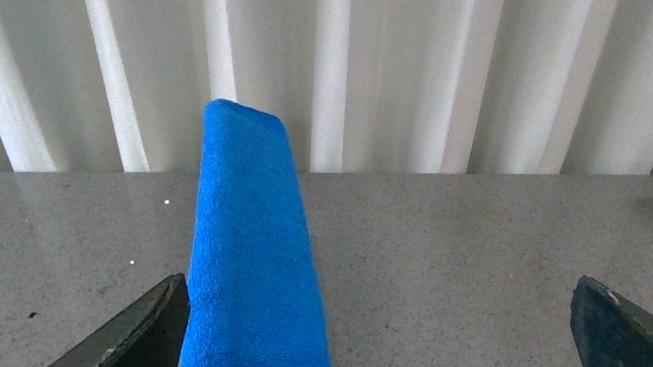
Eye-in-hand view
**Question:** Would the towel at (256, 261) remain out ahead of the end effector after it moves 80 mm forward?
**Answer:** yes

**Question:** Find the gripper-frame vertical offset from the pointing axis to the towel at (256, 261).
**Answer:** 141 mm down

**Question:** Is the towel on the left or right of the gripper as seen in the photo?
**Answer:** left

